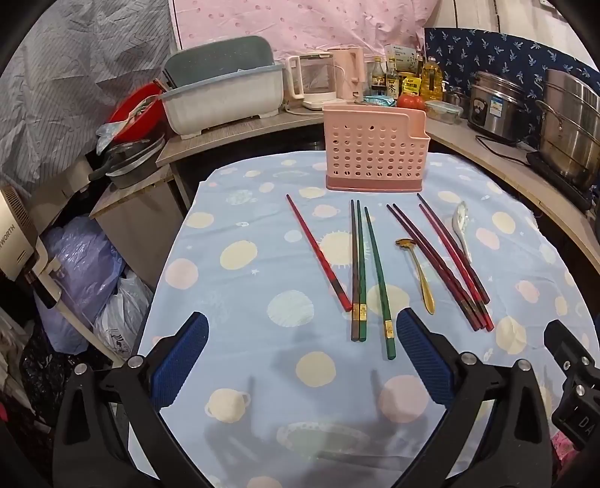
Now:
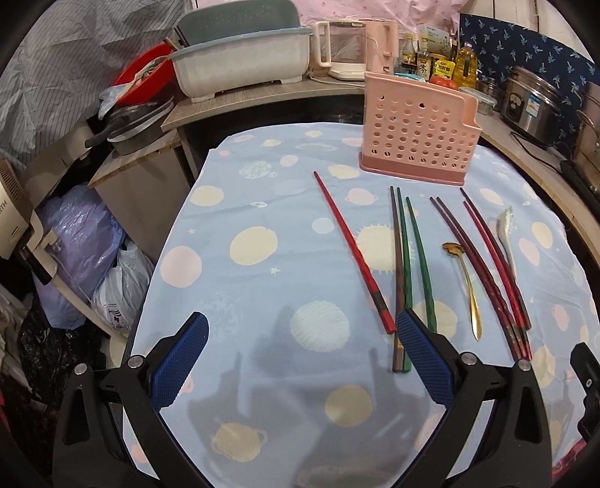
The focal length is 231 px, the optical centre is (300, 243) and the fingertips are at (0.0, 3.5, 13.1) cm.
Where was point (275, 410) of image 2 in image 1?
[256, 375]
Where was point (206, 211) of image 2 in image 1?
[199, 232]
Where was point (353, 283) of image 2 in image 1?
[316, 276]
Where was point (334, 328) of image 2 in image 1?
[302, 310]
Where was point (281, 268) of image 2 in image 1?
[260, 270]
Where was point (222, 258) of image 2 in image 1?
[214, 266]
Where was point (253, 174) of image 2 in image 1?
[237, 201]
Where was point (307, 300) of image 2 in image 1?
[280, 291]
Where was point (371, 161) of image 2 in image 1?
[335, 181]
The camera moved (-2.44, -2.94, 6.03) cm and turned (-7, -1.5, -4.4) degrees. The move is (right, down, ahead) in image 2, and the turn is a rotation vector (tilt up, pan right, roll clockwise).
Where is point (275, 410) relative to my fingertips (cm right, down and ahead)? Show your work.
In image 1: (256, 375)
Lens distortion: too large to triangulate
Depth ~ 13.7 cm
Right of the camera ~ -1.8 cm
Down from the camera ~ 12.2 cm
Offset = (right, down, depth) - fingertips = (-1.8, 12.2, 13.7) - (0.0, 3.5, 13.1) = (-1.8, 8.7, 0.6) cm
Between the fingers? no
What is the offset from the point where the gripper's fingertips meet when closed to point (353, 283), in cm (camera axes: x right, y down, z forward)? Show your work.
In image 1: (316, 276)
Lens distortion: small
Without the rotation = (316, 276) rotated by (7, 1.5, 4.4) degrees = (320, 249)
Shift in y = 249 - 283 = -34 px
Pixels from centre = 249 - 243 = 6 px
Depth = (focal length * move down - pixels from centre * move ahead) / shift = (231 * (-2.94) - 6 * 6.03) / (-34) = (-679.14 - 36.18) / (-34) = -715.32 / (-34) = 21.0 cm
Right of the camera = (x - centre x) * depth / focal length = (353 - 300) * 21.0 / 231 = 4.8 cm
Down from the camera = (y - centre y) * depth / focal length = (283 - 243) * 21.0 / 231 = 3.6 cm
Offset = (right, down, depth) - fingertips = (4.8, 3.6, 21.0) - (0.0, 3.5, 13.1) = (4.8, 0.1, 7.9) cm
Between the fingers? no
